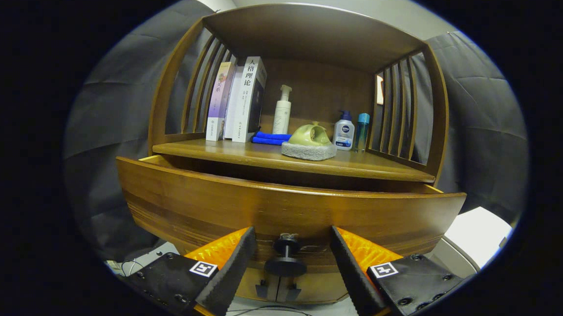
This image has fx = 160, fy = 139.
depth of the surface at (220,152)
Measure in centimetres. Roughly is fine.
23cm
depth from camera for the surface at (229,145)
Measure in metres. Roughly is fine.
0.31m
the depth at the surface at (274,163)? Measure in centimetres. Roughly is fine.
21cm
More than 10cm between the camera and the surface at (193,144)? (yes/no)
Yes
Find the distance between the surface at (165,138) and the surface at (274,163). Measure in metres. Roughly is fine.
0.24m
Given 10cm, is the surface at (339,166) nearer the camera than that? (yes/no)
No
